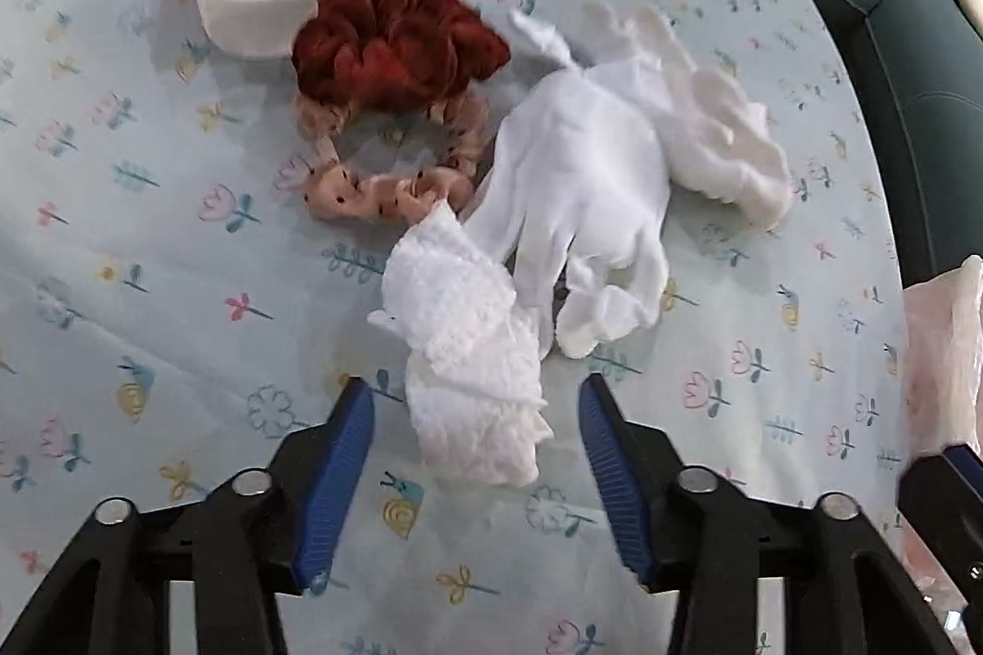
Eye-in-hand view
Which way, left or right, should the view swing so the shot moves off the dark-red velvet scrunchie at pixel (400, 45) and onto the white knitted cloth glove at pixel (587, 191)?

right

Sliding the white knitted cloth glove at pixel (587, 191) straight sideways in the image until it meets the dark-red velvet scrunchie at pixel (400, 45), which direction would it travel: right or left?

left

